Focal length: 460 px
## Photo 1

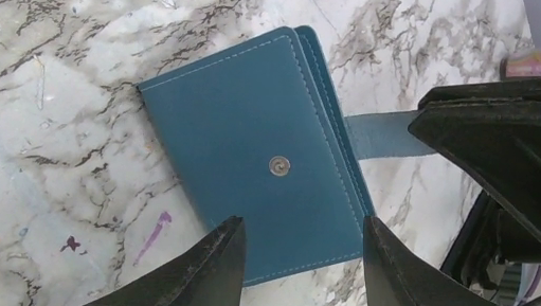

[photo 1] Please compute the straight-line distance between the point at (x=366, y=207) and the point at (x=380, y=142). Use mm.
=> around 29 millimeters
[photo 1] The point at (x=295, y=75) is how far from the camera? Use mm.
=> around 182 millimeters
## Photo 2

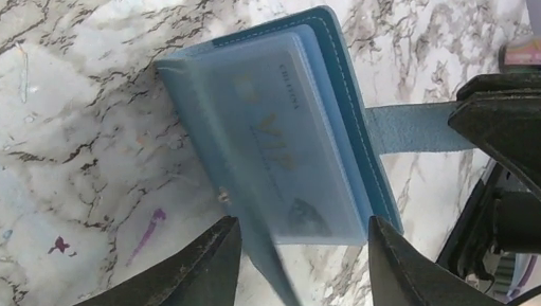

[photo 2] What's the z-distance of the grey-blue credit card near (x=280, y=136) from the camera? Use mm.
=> around 179 millimeters
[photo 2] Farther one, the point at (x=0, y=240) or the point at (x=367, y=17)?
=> the point at (x=367, y=17)
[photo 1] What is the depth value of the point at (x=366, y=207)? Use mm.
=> around 195 millimeters
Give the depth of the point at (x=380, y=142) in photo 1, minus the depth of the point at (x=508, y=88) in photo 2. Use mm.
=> 48 millimeters
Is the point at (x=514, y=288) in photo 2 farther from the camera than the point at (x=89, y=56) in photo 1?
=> yes
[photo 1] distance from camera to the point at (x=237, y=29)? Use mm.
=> around 246 millimeters
